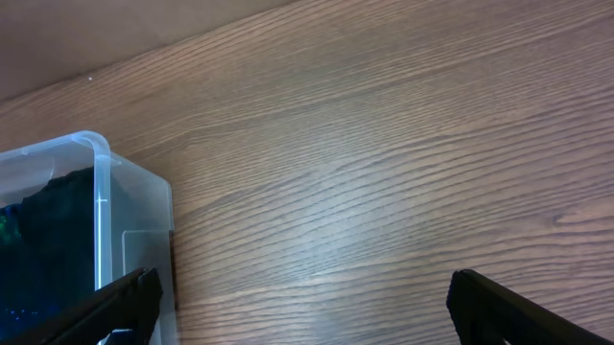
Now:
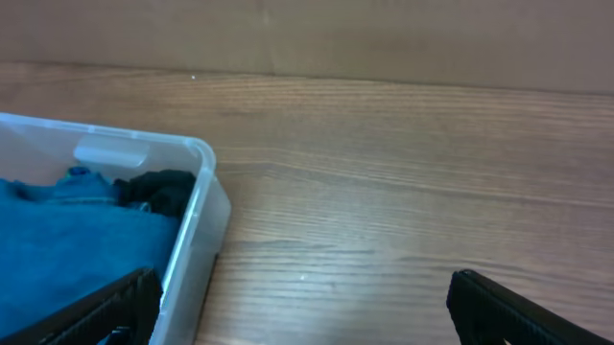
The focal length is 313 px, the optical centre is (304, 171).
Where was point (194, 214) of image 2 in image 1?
[103, 199]
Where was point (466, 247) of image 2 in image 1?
[393, 135]
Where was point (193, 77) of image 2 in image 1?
[90, 78]
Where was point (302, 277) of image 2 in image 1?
[253, 221]
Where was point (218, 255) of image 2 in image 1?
[172, 232]
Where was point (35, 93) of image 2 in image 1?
out of view
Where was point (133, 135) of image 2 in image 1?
[24, 152]
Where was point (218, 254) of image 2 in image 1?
[172, 231]
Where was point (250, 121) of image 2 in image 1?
[159, 98]
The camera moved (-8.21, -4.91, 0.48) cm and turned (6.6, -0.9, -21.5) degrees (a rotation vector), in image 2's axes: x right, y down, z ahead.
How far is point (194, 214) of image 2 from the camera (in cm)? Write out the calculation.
In image 1: (103, 199)
Lens distortion: small
Corrected for the turn = (103, 199) rotated by (-6.6, 0.9, 21.5) degrees = (106, 160)
Disparity in x = 106 − 194 = -88 px
Pixels from centre = 106 − 304 = -198 px
Depth = (focal length × move right − pixels from centre × move ahead) / disparity = (313 × (-8.21) − (-198) × 0.48) / (-88) = (-2569.73 − (-95.04)) / (-88) = -2474.69 / (-88) = 28.1 cm
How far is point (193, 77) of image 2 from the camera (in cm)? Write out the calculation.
In image 1: (90, 78)
Lens distortion: small
Corrected for the turn = (90, 78) rotated by (-6.6, 0.9, 21.5) degrees = (145, 49)
Disparity in x = 145 − 193 = -48 px
Pixels from centre = 145 − 304 = -159 px
Depth = (focal length × move right − pixels from centre × move ahead) / disparity = (313 × (-8.21) − (-159) × 0.48) / (-48) = (-2569.73 − (-76.32)) / (-48) = -2493.41 / (-48) = 51.9 cm
